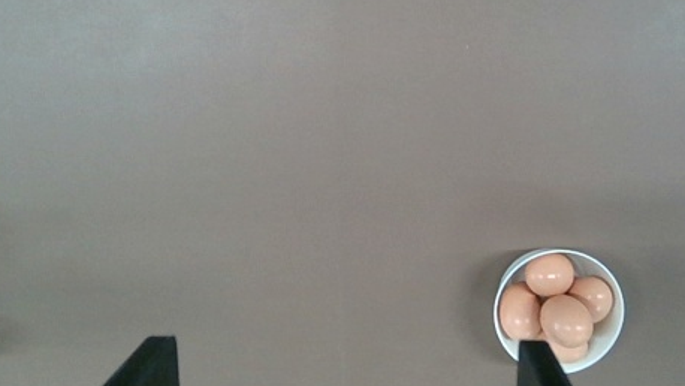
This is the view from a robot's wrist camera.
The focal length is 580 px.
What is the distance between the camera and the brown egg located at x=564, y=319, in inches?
19.7 in.
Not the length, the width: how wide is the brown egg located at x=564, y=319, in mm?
41 mm.
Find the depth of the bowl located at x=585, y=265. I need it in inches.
21.5 in.
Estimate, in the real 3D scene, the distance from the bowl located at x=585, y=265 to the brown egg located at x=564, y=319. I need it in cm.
6.8 cm.
